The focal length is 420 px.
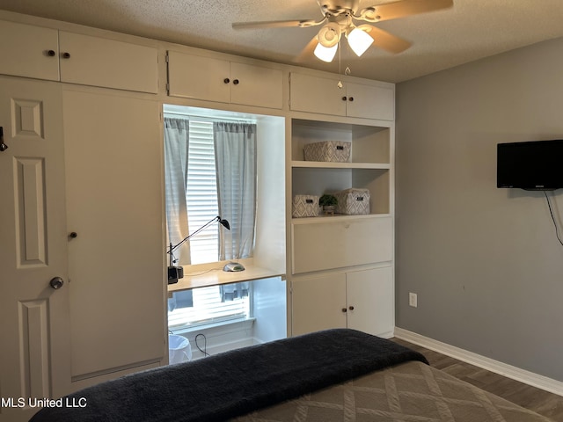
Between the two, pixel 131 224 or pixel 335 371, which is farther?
pixel 131 224

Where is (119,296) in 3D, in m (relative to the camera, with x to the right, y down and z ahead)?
(-0.97, 0.51, 2.53)

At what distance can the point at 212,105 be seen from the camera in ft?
9.26

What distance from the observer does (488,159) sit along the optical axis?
311 centimetres

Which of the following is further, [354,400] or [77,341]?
[77,341]

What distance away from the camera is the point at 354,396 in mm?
1591

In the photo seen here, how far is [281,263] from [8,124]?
1.96 metres

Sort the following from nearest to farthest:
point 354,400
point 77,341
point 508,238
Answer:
point 354,400
point 77,341
point 508,238

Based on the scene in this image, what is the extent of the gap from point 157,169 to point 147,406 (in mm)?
1518

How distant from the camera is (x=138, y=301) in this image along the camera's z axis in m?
2.60

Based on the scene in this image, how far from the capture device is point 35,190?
228cm

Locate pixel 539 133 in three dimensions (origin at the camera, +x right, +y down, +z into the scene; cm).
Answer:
(172, -52, 281)

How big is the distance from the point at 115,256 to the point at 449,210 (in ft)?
8.26

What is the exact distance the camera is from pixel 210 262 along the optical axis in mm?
3396

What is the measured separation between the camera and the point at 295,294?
10.7 feet

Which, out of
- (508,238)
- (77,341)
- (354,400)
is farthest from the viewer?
(508,238)

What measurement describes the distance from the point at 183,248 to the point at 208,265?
0.88 feet

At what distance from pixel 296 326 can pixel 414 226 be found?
1363 millimetres

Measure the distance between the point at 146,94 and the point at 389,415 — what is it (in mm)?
2165

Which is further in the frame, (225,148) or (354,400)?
(225,148)

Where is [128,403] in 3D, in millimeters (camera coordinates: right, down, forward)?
(-543, 684, 1505)

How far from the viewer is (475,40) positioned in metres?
2.73

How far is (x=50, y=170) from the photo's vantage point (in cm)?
230
